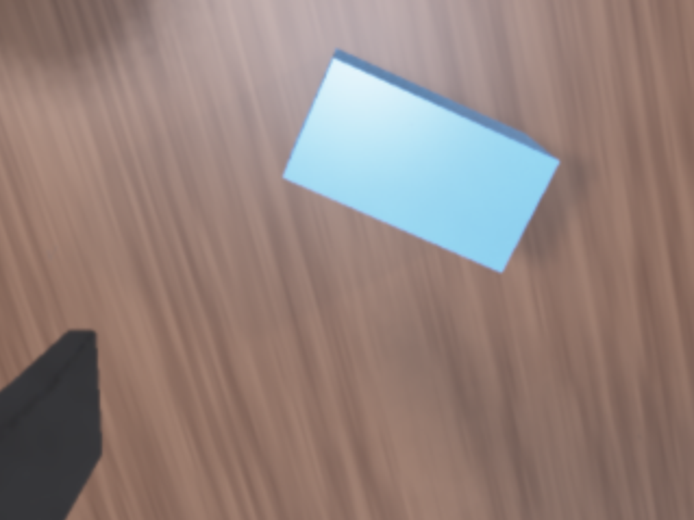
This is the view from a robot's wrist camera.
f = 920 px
Give me the depth of the block at (418, 162).
(A) 116 mm (B) 239 mm
Answer:
(B) 239 mm
Taking depth into account, what's the distance between the block at (418, 162) and pixel (170, 196)?
(A) 90 mm (B) 211 mm (C) 138 mm (D) 59 mm
Answer:
(A) 90 mm
what depth is pixel (240, 192) at
(A) 289 mm (B) 88 mm (C) 159 mm
Answer:
(A) 289 mm
Camera distance of pixel (296, 270)?
(A) 296 mm (B) 523 mm
Answer:
(A) 296 mm
Pixel (233, 177) — depth?
(A) 168 mm (B) 288 mm (C) 98 mm
Answer:
(B) 288 mm
Depth estimate for pixel (320, 27), please.
(A) 98 mm (B) 139 mm (C) 275 mm (D) 195 mm
Answer:
(C) 275 mm
Distance, pixel (233, 177) to pixel (296, 270)?
(A) 36 mm (B) 67 mm (C) 11 mm (D) 20 mm
Answer:
(A) 36 mm
